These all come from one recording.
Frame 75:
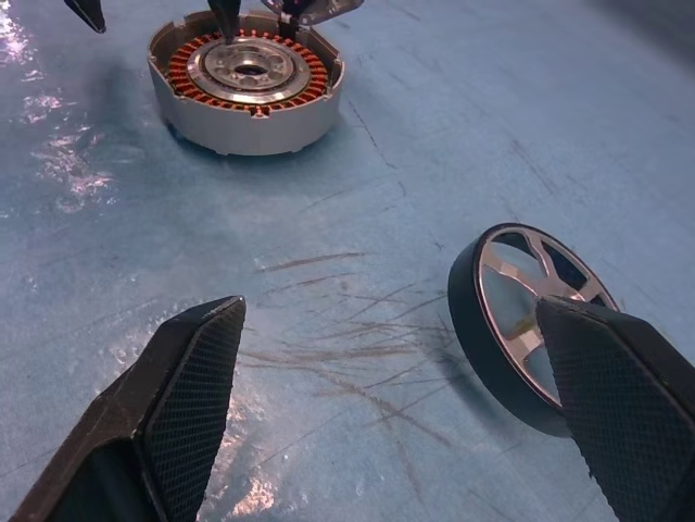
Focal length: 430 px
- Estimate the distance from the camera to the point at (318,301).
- In camera coordinates, the point at (318,301) has a depth of 180 mm.
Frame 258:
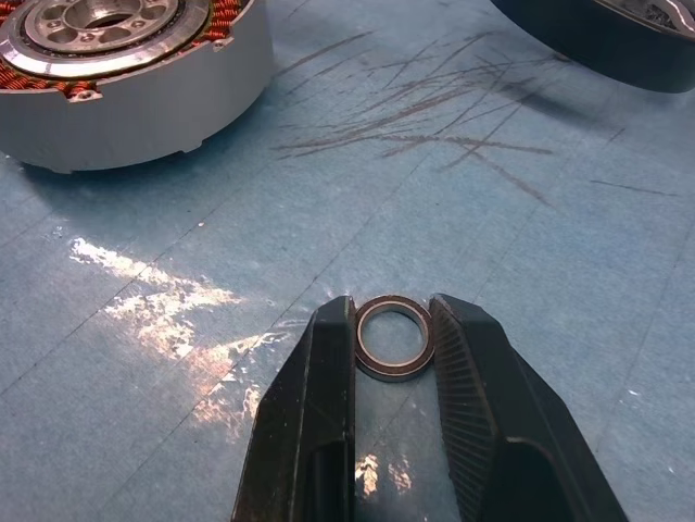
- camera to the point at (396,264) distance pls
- The point at (396,264) appears at a camera distance of 115 mm.
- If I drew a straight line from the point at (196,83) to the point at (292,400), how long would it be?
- The vector from the point at (196,83) to the point at (292,400) has a length of 85 mm.
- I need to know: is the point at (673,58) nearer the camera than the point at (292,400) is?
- No
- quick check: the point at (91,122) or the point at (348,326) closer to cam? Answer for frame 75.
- When the point at (91,122) and the point at (348,326) are compared by distance to the camera, the closer is the point at (348,326).
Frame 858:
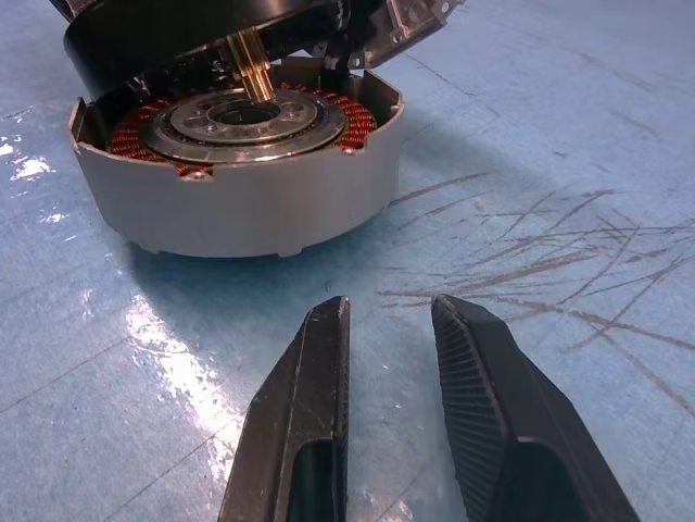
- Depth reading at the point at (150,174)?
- The distance between the lens and the point at (150,174) is 90 mm.
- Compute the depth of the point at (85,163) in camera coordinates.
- The range from the camera to the point at (85,163) is 100 mm.
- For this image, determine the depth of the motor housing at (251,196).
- The motor housing at (251,196) lies at roughly 95 mm from the camera.
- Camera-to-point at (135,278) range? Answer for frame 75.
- The point at (135,278) has a depth from the camera of 171 mm.
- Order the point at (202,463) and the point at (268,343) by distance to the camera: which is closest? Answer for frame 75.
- For the point at (202,463) versus the point at (268,343), closer to the camera is the point at (202,463).
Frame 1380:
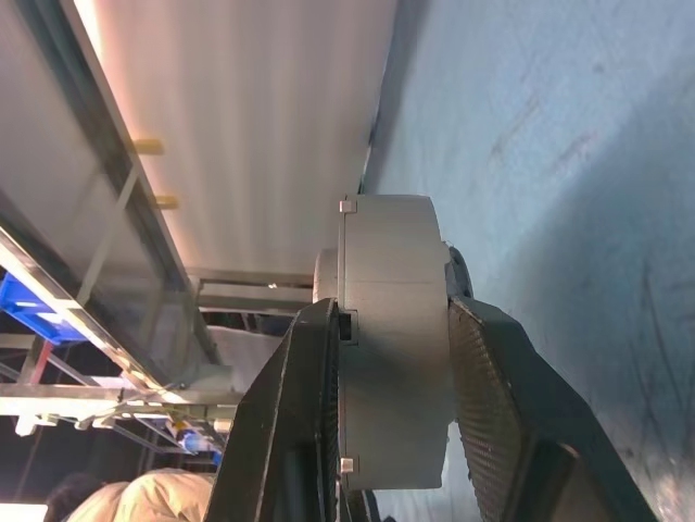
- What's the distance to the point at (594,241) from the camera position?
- The estimated depth of the point at (594,241) from the camera is 145 mm.
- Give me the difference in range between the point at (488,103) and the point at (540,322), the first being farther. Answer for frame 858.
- Subtracting the depth of the point at (540,322) from that of the point at (488,103) gives 82 mm.
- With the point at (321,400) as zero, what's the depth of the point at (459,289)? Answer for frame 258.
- From the camera, the point at (459,289) is more distant than the point at (321,400) by 44 mm.
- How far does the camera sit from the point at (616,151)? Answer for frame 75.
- From where the picture was taken, the point at (616,151) is about 282 mm away.
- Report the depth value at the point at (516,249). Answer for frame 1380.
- Along the camera's viewing axis, the point at (516,249) is 200 mm out.
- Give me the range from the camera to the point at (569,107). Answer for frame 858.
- The point at (569,107) is at a depth of 204 mm.
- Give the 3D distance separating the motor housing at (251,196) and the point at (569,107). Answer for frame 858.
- From the motor housing at (251,196) to the point at (569,107) it is 180 mm.
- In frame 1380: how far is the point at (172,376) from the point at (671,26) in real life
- The straight-line distance between the point at (671,26) and the point at (172,376) is 1029 mm.
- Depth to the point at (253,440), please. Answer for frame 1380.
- From where the picture was taken, the point at (253,440) is about 62 mm away.
